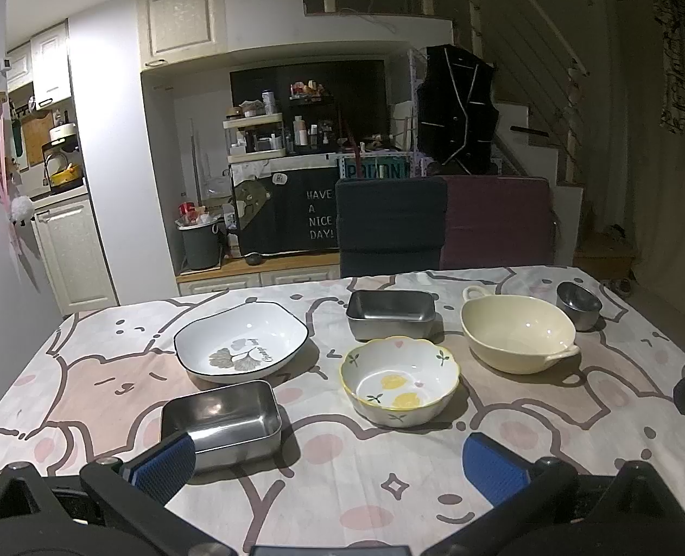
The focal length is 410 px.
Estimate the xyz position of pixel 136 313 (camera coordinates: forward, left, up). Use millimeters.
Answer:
(755, 421, -62)

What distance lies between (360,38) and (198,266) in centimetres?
159.2

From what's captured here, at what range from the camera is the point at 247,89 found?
2291 mm

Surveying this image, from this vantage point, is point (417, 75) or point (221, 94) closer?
point (417, 75)

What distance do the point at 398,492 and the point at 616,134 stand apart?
10.759ft

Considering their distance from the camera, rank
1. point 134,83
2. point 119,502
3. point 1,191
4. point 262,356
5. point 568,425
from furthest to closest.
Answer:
point 134,83 > point 1,191 > point 262,356 > point 568,425 > point 119,502

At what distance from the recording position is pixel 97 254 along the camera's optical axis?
85.87 inches

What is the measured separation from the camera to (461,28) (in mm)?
1910

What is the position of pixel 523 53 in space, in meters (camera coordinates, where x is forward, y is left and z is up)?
(1.979, -1.063, 1.376)

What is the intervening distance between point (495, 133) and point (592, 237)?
136.5 cm

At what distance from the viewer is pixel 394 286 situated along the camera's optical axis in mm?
787

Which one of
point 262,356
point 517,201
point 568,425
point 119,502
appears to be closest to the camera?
point 119,502

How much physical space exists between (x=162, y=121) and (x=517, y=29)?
2.145 metres

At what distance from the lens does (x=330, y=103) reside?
2232 millimetres

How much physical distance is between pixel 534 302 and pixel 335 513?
449 mm

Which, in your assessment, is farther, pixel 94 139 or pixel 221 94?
pixel 221 94

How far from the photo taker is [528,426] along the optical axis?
0.426 m

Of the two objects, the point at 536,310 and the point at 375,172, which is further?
the point at 375,172

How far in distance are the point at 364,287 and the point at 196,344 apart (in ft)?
1.108

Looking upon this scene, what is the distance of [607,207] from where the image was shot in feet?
8.986

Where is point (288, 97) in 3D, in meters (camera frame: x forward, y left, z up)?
(2.161, 0.296, 1.046)

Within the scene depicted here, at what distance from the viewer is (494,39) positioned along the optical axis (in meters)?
1.939

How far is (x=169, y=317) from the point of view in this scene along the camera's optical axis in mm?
734
